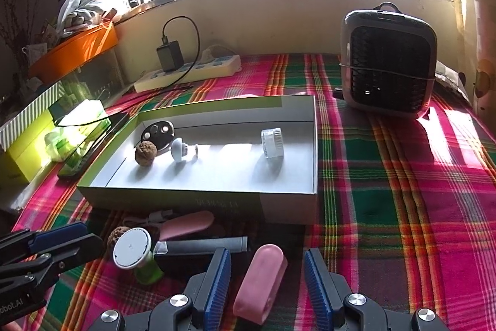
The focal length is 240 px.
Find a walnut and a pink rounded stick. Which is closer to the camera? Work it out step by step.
Walnut: at (145, 150), depth ≈ 24.1 cm
Pink rounded stick: at (257, 293), depth ≈ 12.6 cm
Compare the depths: 12.6 < 24.1
Closer: pink rounded stick
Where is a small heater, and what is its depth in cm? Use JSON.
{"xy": [388, 50], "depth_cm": 20.1}
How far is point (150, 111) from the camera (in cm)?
28.6
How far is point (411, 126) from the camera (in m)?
0.25
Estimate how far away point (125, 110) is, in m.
0.41
